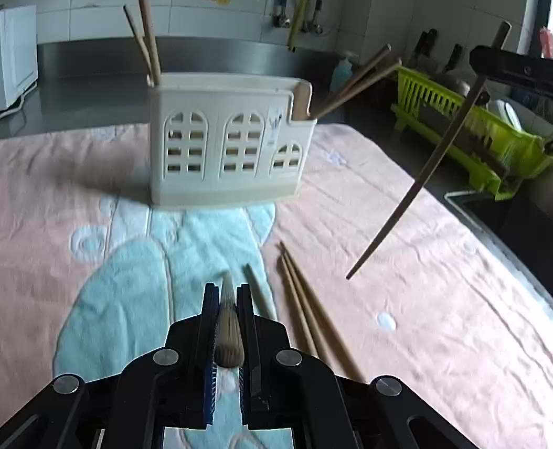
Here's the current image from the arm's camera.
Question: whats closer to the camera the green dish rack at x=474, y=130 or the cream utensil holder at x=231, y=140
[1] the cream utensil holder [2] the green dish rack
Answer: 1

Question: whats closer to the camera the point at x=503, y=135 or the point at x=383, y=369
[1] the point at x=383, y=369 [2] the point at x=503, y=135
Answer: 1

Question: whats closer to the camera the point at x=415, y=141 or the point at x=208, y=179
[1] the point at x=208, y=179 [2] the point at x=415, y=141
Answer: 1

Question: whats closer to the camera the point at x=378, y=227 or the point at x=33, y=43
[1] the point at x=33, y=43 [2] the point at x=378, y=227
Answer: 2

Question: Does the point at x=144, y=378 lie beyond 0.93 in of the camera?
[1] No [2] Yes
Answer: 2

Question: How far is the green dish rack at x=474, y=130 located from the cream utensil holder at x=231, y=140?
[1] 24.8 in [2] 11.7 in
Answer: 1

